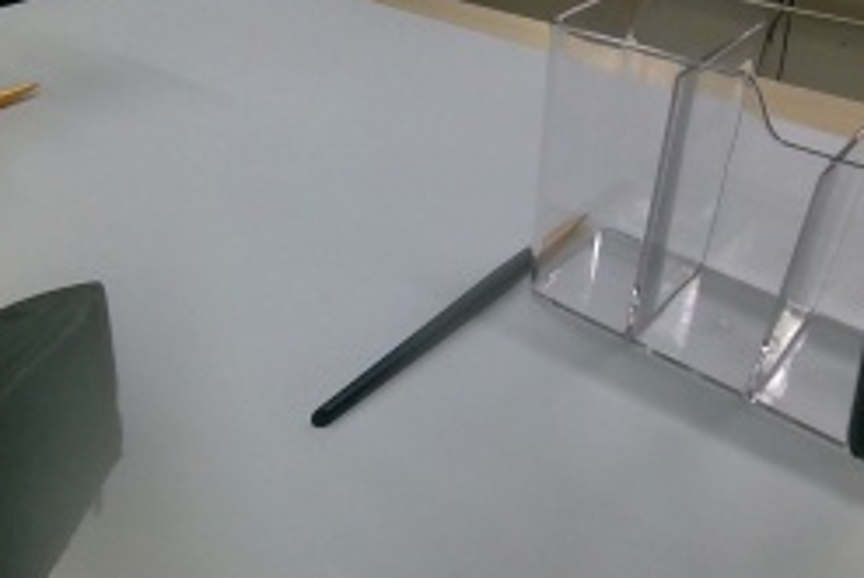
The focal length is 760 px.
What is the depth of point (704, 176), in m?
0.209
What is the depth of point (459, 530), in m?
0.199
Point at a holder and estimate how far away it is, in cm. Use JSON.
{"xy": [802, 155], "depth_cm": 18.6}
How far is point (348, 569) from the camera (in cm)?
19.1
